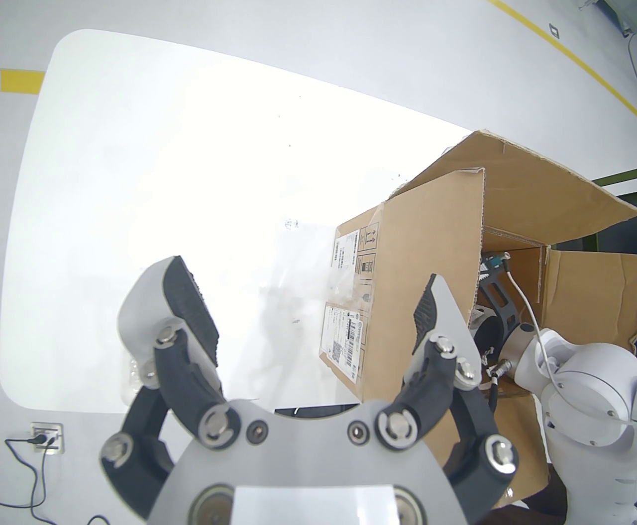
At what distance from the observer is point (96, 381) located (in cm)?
32.8

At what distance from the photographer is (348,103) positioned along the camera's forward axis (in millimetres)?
452

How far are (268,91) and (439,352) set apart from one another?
48.7 centimetres

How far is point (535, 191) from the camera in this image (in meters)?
0.223

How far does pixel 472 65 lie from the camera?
4.552 ft

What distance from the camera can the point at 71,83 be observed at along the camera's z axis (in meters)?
0.327

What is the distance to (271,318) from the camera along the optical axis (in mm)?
400

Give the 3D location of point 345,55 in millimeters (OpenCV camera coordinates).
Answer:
(176, -1054, 1141)

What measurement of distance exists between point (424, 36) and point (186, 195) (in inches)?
69.44

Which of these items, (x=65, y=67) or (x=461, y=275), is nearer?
(x=461, y=275)

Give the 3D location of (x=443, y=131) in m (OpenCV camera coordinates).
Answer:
(0.298, -0.297, 0.513)

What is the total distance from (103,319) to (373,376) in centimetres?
38.2

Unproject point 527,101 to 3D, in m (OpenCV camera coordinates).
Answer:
(1.540, -1.159, 1.529)

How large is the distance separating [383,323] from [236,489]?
21.7 cm

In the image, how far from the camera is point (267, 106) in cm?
40.9

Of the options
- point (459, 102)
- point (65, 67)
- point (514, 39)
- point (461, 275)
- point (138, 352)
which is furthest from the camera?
point (514, 39)

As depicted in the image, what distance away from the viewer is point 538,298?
0.348 meters

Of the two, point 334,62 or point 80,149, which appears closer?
point 80,149

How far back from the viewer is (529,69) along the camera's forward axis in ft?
5.113

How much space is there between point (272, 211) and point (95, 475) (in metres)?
0.498

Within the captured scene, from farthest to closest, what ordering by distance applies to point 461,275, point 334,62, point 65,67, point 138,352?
point 334,62, point 65,67, point 461,275, point 138,352

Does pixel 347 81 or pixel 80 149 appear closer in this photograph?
pixel 80 149

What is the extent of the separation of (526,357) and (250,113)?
1.754 feet
